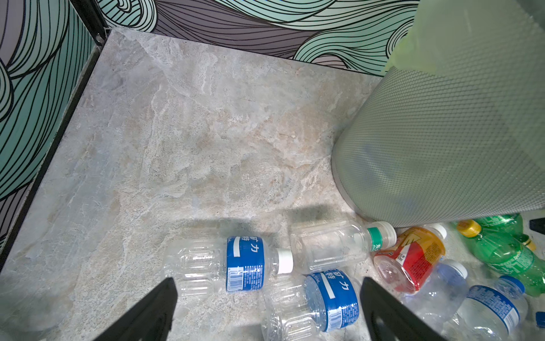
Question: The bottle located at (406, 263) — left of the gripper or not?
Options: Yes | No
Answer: No

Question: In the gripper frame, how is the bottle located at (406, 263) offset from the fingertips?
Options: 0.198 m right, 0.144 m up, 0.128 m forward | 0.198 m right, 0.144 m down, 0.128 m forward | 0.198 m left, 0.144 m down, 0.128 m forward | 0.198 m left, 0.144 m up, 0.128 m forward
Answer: 0.198 m right, 0.144 m down, 0.128 m forward

